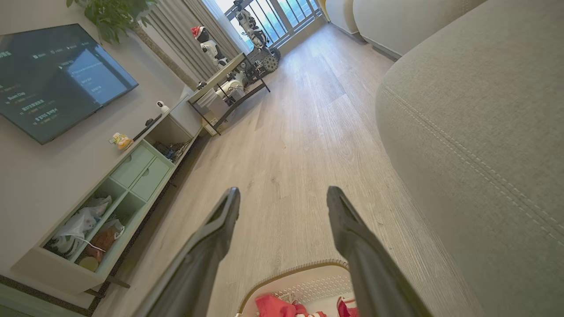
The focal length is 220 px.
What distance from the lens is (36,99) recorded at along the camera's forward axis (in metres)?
1.53

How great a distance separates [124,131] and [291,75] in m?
1.73

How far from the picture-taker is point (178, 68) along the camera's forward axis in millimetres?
2730

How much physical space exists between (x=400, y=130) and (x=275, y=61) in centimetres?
305.5

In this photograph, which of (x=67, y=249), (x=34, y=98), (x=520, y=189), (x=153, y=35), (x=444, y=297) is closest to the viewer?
(x=520, y=189)

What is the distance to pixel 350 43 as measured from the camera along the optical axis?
1839mm

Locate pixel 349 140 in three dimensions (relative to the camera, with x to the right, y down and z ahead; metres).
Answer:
(0.289, -0.079, 0.941)

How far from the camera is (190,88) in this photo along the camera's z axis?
2.96 meters

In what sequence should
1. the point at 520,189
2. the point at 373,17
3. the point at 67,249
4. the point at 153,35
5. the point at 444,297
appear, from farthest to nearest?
the point at 153,35, the point at 67,249, the point at 373,17, the point at 444,297, the point at 520,189

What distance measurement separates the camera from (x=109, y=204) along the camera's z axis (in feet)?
4.76

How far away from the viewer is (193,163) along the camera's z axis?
2.24 m

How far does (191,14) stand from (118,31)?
984 millimetres

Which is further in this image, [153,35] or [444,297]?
[153,35]

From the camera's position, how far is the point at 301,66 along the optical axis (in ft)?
7.51

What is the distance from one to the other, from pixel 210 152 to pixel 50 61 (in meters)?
1.50

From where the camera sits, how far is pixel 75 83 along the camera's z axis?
5.983 feet

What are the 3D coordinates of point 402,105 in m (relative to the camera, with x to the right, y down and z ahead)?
(0.184, -0.081, 0.331)

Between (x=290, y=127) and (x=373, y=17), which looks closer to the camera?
(x=373, y=17)

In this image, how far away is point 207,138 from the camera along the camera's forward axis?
8.733ft

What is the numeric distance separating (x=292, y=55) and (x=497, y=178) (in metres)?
3.16

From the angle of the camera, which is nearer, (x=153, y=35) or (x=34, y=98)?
(x=34, y=98)

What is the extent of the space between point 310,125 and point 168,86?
238.1 centimetres

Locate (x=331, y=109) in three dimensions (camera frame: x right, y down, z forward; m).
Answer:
(0.280, -0.278, 1.242)
